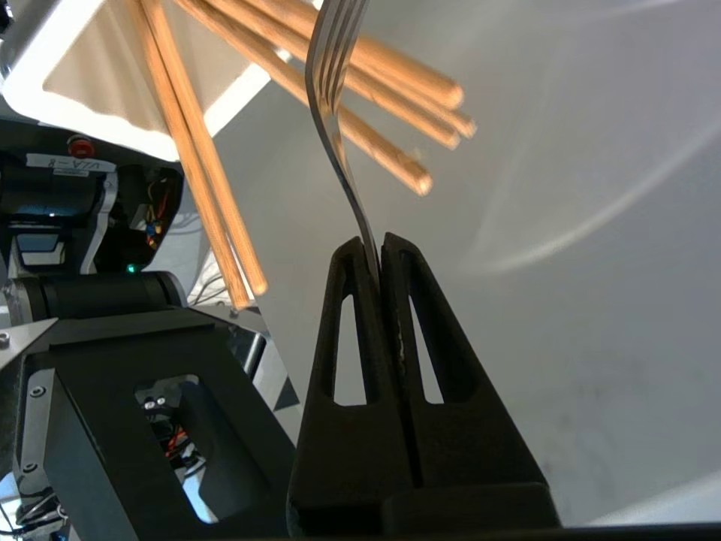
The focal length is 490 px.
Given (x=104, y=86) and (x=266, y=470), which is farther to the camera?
(x=266, y=470)

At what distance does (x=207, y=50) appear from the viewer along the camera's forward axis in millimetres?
191

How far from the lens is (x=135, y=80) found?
184mm

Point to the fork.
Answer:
[333,90]

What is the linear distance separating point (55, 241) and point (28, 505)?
16.88 inches

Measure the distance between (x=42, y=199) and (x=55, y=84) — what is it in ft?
2.117

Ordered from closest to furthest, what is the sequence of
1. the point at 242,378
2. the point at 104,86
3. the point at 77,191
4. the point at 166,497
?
1. the point at 104,86
2. the point at 166,497
3. the point at 242,378
4. the point at 77,191

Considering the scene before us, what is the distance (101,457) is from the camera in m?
0.344

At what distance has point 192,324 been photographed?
1.656ft

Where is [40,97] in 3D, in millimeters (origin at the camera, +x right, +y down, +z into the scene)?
(-102, -55, 151)

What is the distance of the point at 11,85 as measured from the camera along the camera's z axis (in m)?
0.142

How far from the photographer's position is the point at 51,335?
422mm

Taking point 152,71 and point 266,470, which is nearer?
point 152,71

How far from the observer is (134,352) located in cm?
44.3

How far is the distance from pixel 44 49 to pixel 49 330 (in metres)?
0.364

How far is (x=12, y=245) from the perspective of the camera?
0.712m

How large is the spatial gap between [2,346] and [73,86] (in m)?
0.333

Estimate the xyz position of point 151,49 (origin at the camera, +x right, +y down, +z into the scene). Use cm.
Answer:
(-8.2, -8.6, 18.8)
